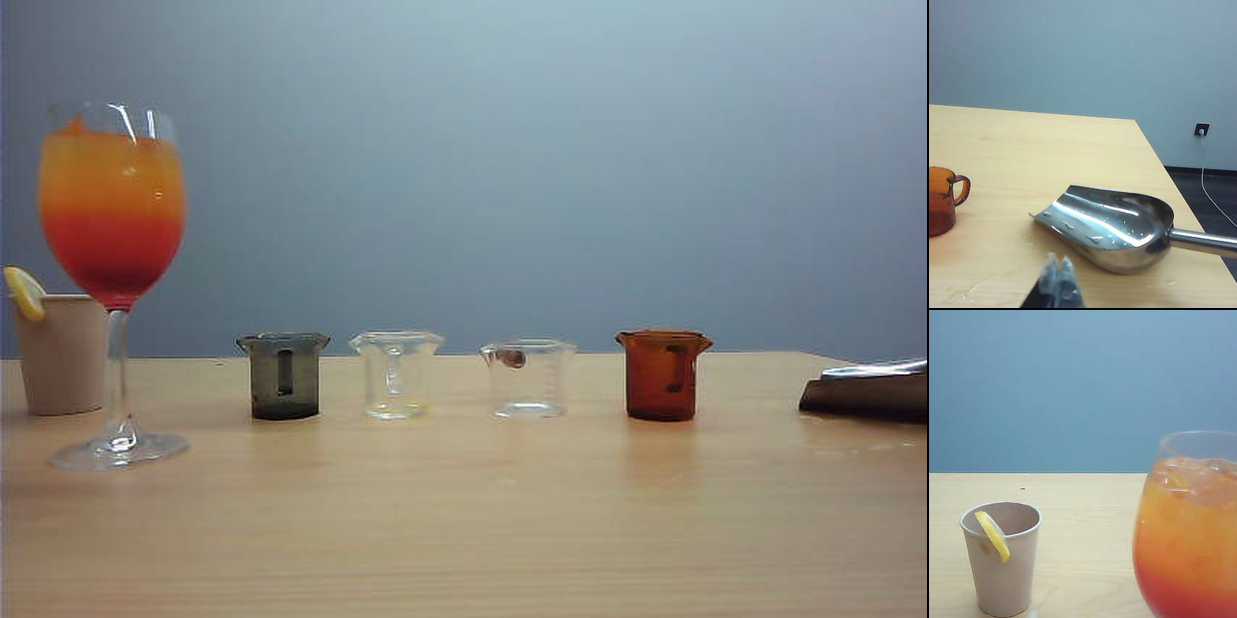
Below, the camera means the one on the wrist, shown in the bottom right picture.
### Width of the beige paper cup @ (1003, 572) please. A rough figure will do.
Something like 6 cm.

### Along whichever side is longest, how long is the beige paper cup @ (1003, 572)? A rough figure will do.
Somewhere around 11 cm.

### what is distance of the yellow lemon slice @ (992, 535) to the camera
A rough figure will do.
The depth is 30 cm.

